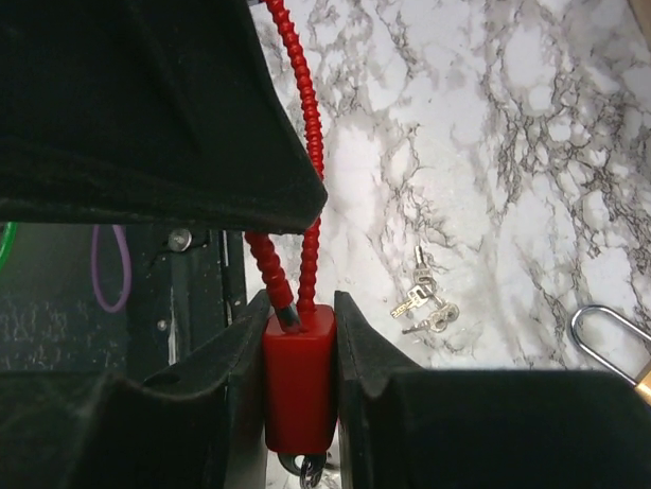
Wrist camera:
Query: Distance of pixel (233, 296) from camera < 30 inches? (yes/no)
Result: Yes
Query: Give the depth of pixel (474, 64) relative to the camera. Give it in inches.
Result: 18.8 inches
Query: I'm wondering how far pixel (233, 296) is from pixel (57, 324). Give it in inches.
Result: 9.2 inches
Query: dist pixel (468, 162) to pixel (148, 205), in inches?
Result: 17.0 inches
Query: Which is further into the scene, pixel (1, 354) or pixel (468, 162)?
Result: Pixel (1, 354)
Query: How far is pixel (148, 205) from me, looking through this camera, in inches?
Result: 2.5 inches
Query: How far away from the viewer does pixel (57, 324) sit, in inches?
Result: 20.1 inches
Query: Could you tell me how far apart pixel (174, 341) and pixel (1, 354) really are, in inches?
Result: 9.7 inches
